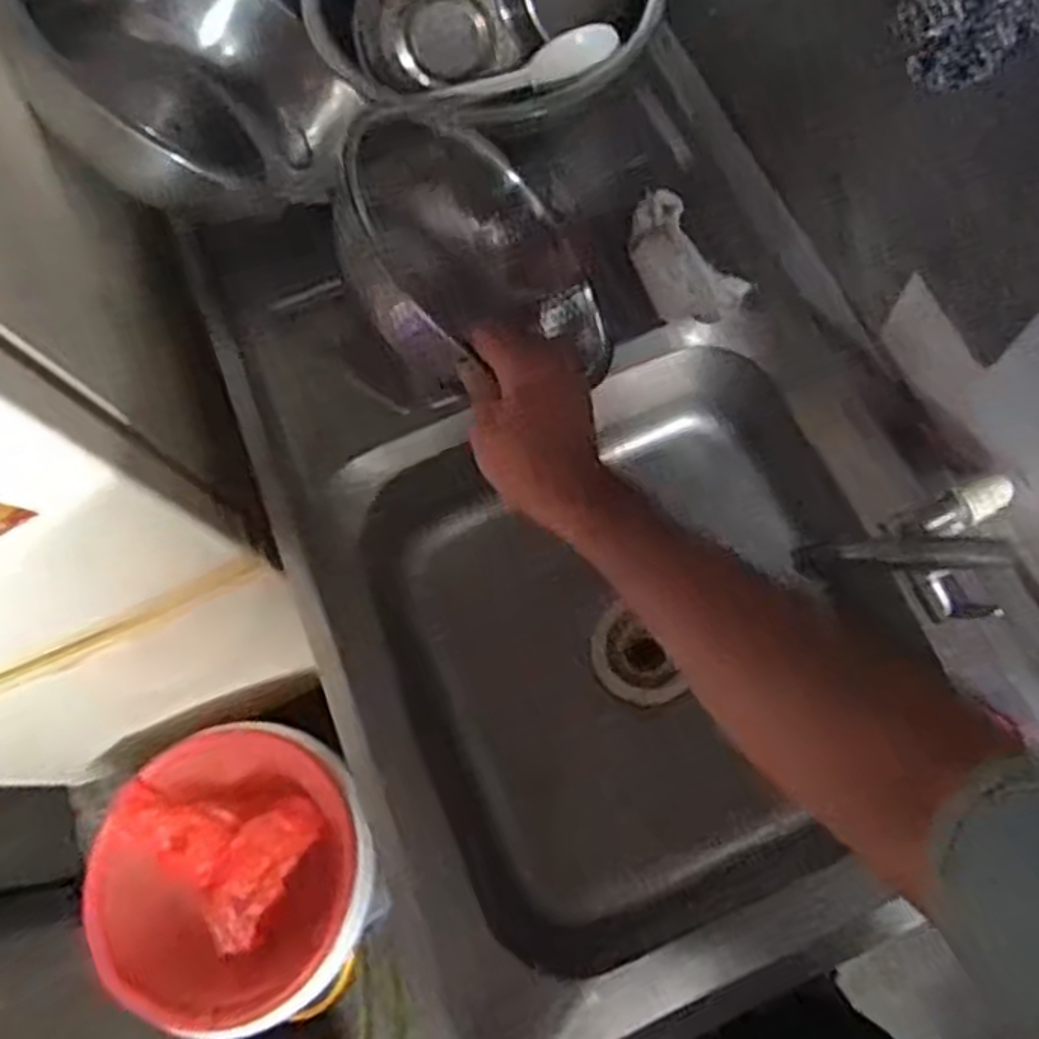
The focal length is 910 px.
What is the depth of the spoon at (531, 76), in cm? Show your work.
Opposite edges: (420, 104), (610, 24)
Real size across the line of sight ≈ 19.0 cm
Apparent size = √((610 - 420)² + (104 - 24)²) = 206 px
Depth = focal length · real size / apparent size = 910 · 19.0 / 206 = 83.9 cm
